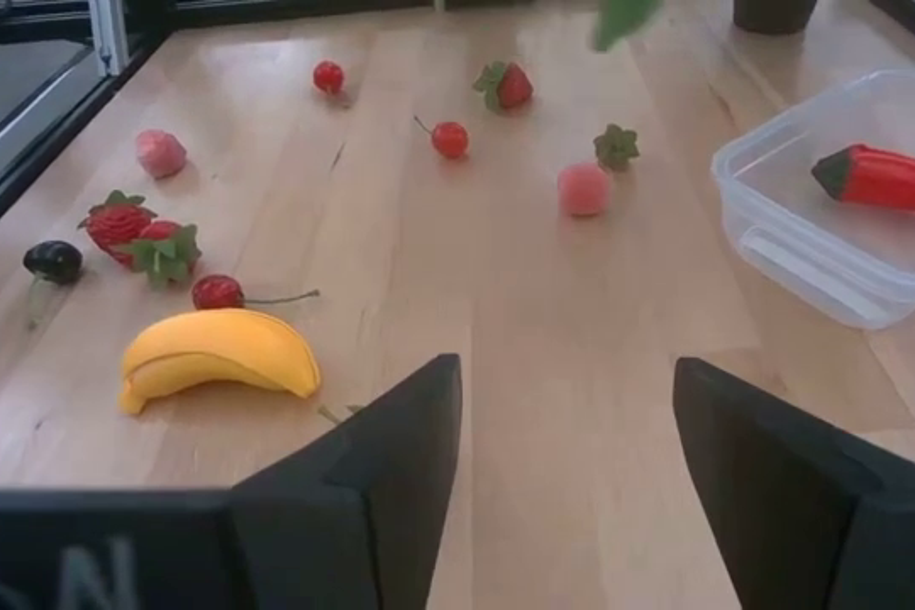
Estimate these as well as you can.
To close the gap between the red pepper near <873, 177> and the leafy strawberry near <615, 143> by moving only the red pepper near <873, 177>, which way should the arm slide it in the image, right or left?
left
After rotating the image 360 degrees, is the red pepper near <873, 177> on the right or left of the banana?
right
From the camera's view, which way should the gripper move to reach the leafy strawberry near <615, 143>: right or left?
right
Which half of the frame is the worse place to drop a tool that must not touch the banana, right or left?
left
